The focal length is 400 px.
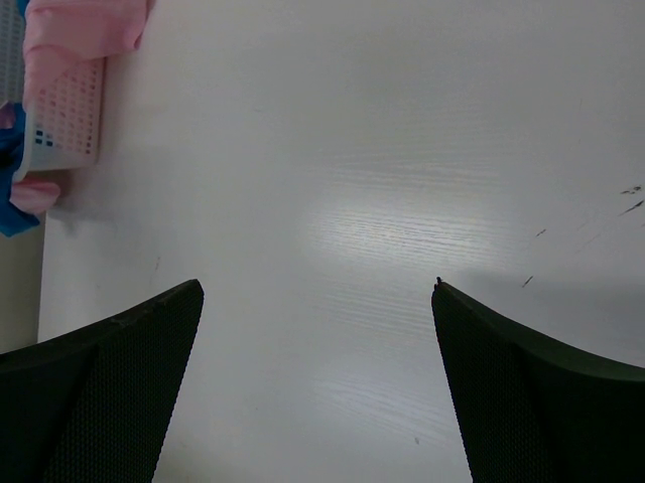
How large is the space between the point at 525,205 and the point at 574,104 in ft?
0.250

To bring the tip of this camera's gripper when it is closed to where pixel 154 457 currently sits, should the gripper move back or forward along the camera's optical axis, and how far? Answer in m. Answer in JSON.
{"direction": "back", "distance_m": 0.037}

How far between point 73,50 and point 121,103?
0.269ft

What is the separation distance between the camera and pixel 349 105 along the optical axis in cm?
36.4

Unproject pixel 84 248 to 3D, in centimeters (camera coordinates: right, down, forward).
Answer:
(-38.0, 1.4, 60.3)

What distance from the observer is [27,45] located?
1.531 feet

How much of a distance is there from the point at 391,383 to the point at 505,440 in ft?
0.859

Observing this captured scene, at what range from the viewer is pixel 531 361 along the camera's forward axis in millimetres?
77

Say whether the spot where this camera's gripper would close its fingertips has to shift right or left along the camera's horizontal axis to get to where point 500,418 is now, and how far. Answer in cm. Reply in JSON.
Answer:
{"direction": "right", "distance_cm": 4.5}

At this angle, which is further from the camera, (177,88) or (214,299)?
(177,88)

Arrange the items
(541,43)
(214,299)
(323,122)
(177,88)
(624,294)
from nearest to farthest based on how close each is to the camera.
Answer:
1. (624,294)
2. (541,43)
3. (323,122)
4. (214,299)
5. (177,88)

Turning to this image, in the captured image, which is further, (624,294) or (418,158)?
(418,158)

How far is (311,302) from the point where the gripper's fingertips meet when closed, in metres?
0.237

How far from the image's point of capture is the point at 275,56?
0.411 metres

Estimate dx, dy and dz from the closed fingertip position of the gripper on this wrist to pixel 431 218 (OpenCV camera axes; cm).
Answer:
(8.8, -3.5, 17.3)

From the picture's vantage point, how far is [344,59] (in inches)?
14.48

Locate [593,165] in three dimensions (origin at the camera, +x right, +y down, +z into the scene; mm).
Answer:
(177, -49, 264)

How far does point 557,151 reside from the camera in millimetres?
276

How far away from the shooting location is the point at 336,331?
367 millimetres

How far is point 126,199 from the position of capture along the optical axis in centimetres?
54.6

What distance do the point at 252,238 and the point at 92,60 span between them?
37.0cm

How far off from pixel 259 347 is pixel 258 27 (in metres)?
0.343

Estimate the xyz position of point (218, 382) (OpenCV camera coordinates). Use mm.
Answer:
(-129, 164, 447)

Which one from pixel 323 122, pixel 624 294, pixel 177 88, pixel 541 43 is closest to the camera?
pixel 624 294

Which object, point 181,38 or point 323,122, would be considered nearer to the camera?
point 323,122

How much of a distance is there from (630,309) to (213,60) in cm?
46.7

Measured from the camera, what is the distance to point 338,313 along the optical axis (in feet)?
1.201
